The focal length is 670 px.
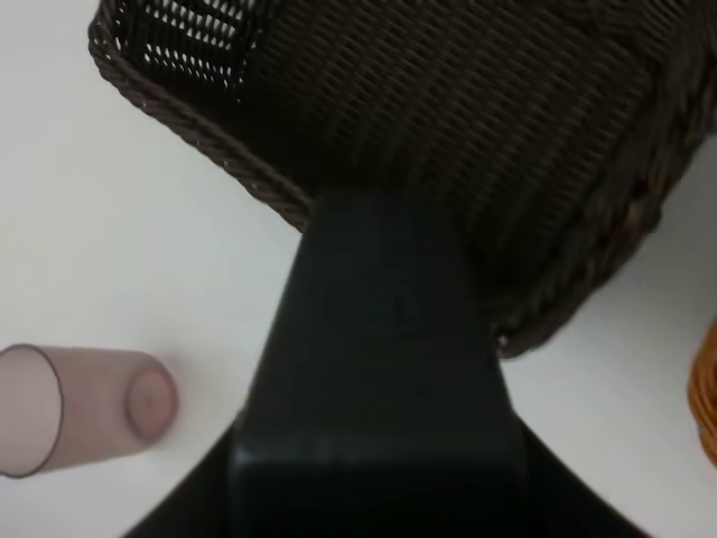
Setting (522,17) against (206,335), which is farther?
(206,335)

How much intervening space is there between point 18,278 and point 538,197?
0.382m

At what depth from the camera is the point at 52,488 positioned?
466mm

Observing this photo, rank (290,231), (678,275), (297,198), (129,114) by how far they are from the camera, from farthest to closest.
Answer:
(129,114)
(290,231)
(678,275)
(297,198)

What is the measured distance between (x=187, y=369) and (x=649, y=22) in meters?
0.322

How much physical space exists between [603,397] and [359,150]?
182 millimetres

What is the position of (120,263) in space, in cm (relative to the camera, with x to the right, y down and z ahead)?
(-16.3, -0.7, 46.6)

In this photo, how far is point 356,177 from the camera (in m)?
0.377

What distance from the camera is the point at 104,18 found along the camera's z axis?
0.356 metres

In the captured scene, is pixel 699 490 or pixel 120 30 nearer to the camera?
pixel 699 490

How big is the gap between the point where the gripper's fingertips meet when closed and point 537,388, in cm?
24.2

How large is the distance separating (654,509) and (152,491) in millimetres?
293

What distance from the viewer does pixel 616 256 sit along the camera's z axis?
0.248m

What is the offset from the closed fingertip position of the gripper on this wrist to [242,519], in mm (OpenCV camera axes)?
(-18, -2, -41)

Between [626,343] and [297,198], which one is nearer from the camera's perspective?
[297,198]

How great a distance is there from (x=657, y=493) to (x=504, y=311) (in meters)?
0.131

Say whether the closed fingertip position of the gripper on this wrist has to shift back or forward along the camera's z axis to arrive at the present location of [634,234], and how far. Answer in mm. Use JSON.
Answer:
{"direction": "forward", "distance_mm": 128}

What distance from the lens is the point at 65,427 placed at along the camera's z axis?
1.113 feet

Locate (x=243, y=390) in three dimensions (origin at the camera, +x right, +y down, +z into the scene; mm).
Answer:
(-70, 71, 413)

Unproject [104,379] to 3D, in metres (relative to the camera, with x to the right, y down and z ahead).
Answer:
(-0.139, 0.058, 0.373)

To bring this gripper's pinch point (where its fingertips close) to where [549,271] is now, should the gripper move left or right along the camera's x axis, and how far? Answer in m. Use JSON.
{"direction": "right", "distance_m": 0.068}

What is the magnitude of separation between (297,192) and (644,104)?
0.170 m

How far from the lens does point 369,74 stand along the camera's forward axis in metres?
0.383

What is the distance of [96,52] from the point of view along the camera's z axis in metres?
0.353

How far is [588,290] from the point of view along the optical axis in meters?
0.249

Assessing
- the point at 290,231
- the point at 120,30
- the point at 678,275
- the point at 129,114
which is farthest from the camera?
the point at 129,114

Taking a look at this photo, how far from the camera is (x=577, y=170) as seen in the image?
333 mm
